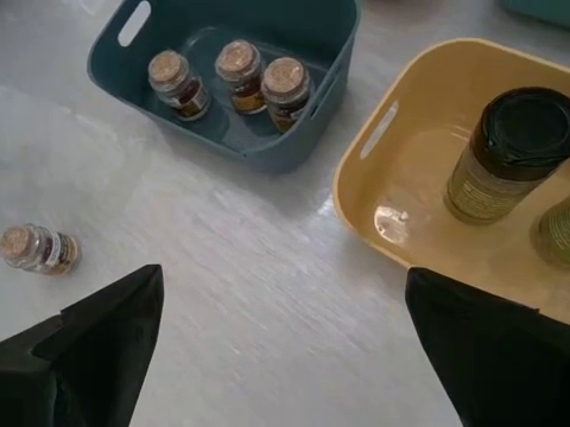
Q1. What's the minimum gripper opening that fits around the dark-topped jar located at <529, 132>, in inches?
A1. Approximately 1.8 inches

Q2. Estimate the real-world distance between the dark-topped jar located at <529, 132> and the small teal bin located at <302, 29>. Use inches.
A2. Approximately 8.1 inches

Q3. I want to know how far the small teal bin located at <302, 29> is from the camera. Use inches.
A3. Approximately 12.9 inches

